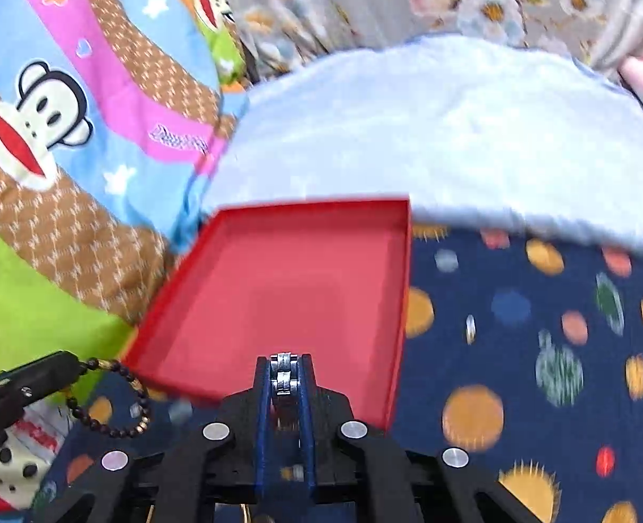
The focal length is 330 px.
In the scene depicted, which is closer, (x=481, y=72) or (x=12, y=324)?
(x=12, y=324)

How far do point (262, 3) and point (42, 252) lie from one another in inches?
39.87

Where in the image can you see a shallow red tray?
[399,312]

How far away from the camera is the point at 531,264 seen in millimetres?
300

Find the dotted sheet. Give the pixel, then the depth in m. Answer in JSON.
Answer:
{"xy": [547, 355], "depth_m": 0.229}

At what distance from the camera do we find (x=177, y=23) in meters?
0.56

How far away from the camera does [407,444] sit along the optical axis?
0.21 metres

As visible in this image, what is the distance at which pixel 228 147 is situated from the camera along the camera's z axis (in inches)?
22.46

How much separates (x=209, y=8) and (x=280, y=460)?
3.359 ft

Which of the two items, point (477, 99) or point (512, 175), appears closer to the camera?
point (512, 175)

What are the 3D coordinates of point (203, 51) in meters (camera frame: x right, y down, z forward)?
(-0.256, -0.499, 0.620)

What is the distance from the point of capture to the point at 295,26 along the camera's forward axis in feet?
2.93

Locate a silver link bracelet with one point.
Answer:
[285,376]

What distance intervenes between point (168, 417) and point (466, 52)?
1.08 meters

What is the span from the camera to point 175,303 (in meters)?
0.33

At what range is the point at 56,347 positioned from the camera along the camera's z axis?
0.876 feet

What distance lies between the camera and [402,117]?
1.726 ft

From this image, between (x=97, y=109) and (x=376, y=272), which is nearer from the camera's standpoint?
(x=376, y=272)

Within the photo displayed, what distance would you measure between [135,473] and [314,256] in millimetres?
329

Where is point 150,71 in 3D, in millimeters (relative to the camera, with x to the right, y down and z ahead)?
(-338, -405, 532)
